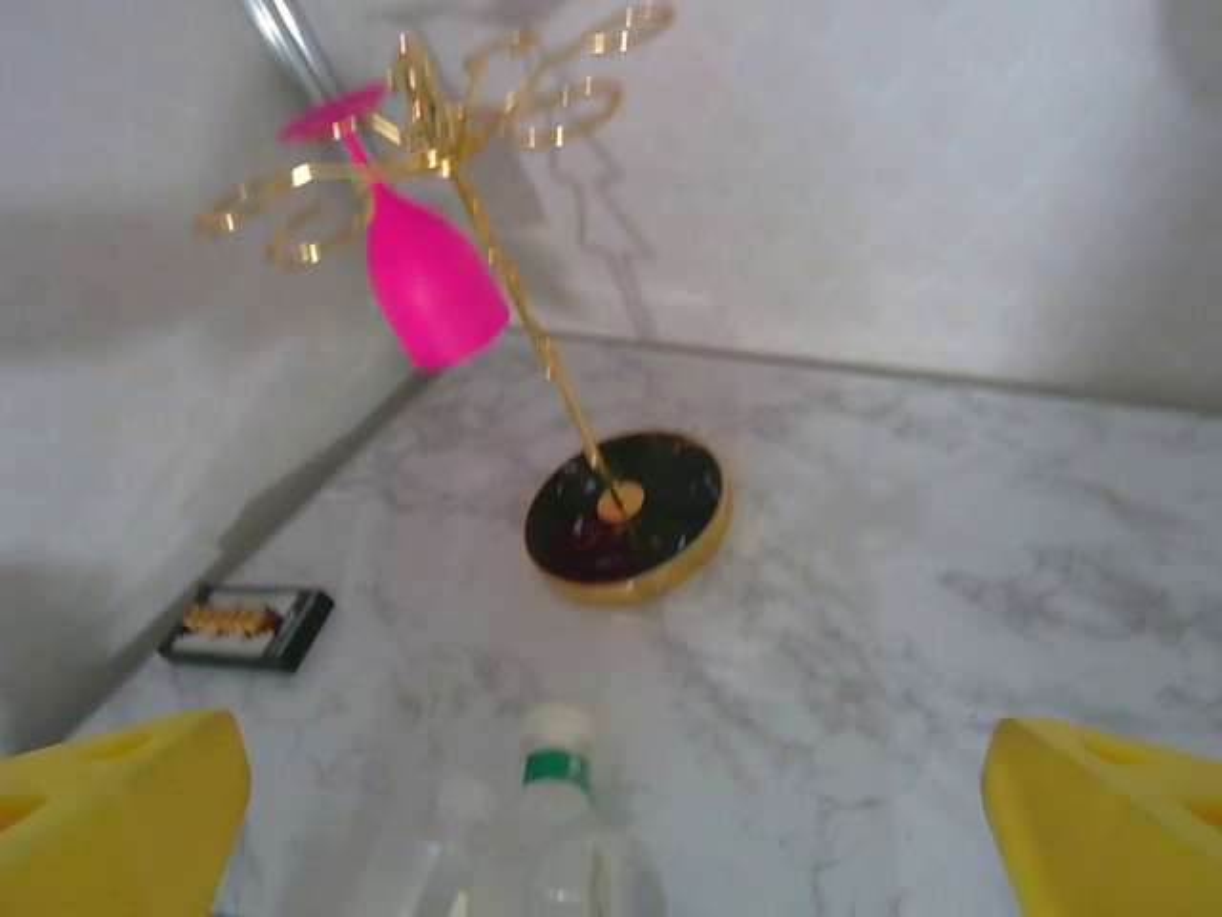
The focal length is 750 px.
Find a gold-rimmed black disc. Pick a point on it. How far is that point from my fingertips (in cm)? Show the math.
Where the fingertips would meet: pixel (615, 754), depth: about 9.3 cm
Gold-rimmed black disc: pixel (604, 558), depth: about 51.0 cm
Forward = object depth - fingertip depth = 51.0 - 9.3 = 41.7 cm
Right of the fingertips: about -0.5 cm
Down from the fingertips: about 2.8 cm
Distance = sqrt(forward^2 + right^2 + down^2) = sqrt(41.7^2 + (-0.5)^2 + 2.8^2) = 41.8 cm
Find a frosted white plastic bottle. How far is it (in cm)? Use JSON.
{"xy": [548, 860], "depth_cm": 33.7}
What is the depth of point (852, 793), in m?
0.368
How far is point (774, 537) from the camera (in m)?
0.499
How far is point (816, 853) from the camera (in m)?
0.354
